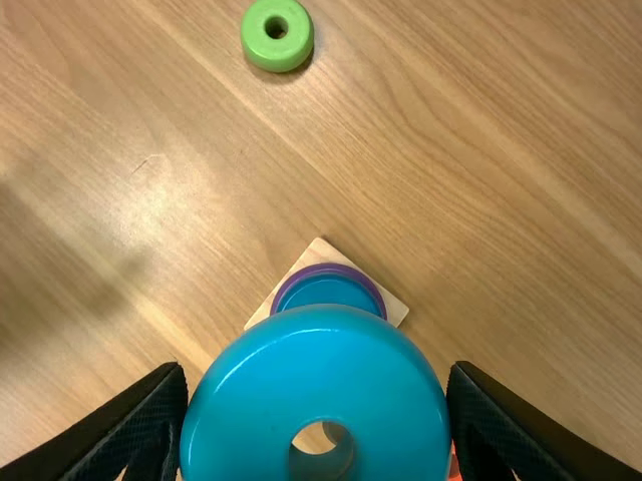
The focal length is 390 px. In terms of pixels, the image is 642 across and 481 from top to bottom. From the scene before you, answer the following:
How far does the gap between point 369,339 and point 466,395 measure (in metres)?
0.024

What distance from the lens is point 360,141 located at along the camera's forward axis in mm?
292

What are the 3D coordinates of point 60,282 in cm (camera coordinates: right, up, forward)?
(-18.9, -3.0, 28.8)

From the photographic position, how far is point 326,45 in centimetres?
29.2

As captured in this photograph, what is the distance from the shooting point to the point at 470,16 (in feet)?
0.964

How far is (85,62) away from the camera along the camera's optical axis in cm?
29.0

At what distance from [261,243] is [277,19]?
6.35 inches

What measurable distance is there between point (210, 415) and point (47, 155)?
0.291 meters

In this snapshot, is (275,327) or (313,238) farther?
(313,238)

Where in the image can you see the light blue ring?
[240, 401]

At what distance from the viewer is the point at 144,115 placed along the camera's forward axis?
29.0 cm

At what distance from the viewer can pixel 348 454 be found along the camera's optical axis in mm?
93

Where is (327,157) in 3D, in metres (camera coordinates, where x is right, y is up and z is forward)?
(0.010, 0.063, 0.292)

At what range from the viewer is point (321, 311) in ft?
0.288

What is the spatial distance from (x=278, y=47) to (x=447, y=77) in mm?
129

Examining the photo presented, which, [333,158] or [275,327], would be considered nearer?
[275,327]

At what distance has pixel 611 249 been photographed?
0.294 meters
